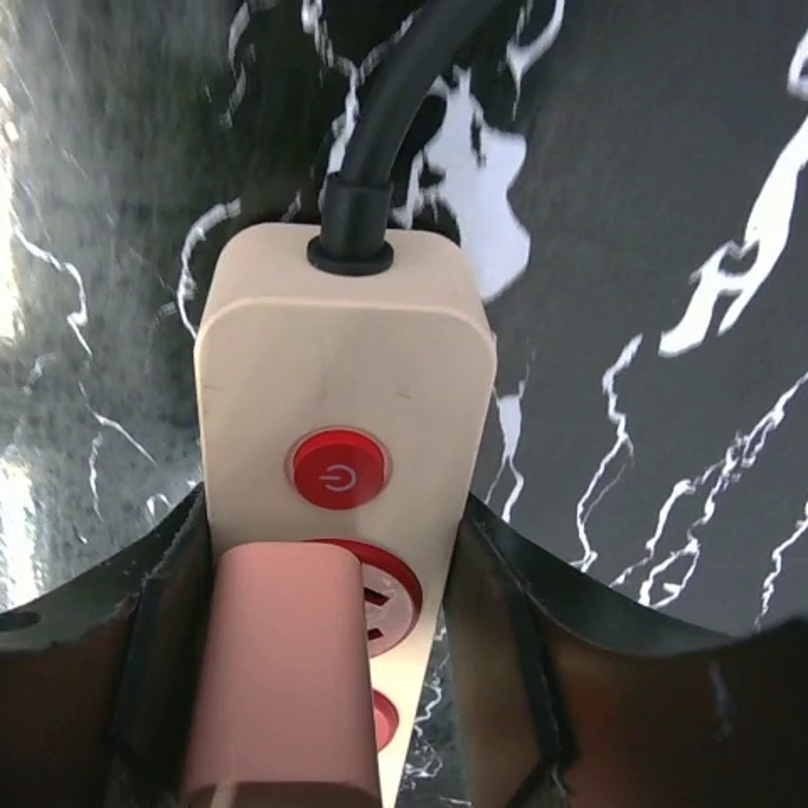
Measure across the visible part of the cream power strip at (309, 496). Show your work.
True size ~ 4.3 cm
Opposite edges: (204, 472), (454, 530)
Size in pixels = sqrt((454 - 204)**2 + (530 - 472)**2) = 257 px
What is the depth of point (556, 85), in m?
0.104
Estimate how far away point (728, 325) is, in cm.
13.0
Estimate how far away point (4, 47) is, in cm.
10.1
